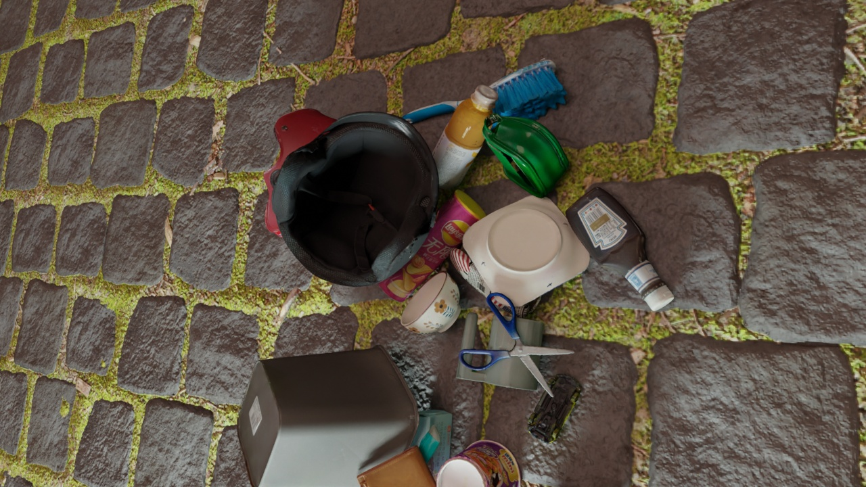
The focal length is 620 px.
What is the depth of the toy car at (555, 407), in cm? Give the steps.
Edges: (571, 376), (537, 438)
Real span ≈ 10.5 cm
Span in the image = √((571 - 537)² + (438 - 376)²) = 71 px
Depth = focal length · real span / span in the image = 620 · 10.5 / 71 = 91.7 cm
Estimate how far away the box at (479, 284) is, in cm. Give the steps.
Edges: (449, 256), (534, 309)
Real span ≈ 15.9 cm
Span in the image = √((534 - 449)² + (309 - 256)²) = 100 px
Depth = focal length · real span / span in the image = 620 · 15.9 / 100 = 98.6 cm
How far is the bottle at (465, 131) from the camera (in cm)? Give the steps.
Edges: (495, 91), (440, 187)
Real span ≈ 18.3 cm
Span in the image = √((495 - 440)² + (187 - 91)²) = 111 px
Depth = focal length · real span / span in the image = 620 · 18.3 / 111 = 102.2 cm
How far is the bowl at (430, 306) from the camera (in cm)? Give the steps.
Edges: (440, 271), (440, 332)
Real span ≈ 10.1 cm
Span in the image = 332 - 271 = 61 px
Depth = focal length · real span / span in the image = 620 · 10.1 / 61 = 102.7 cm
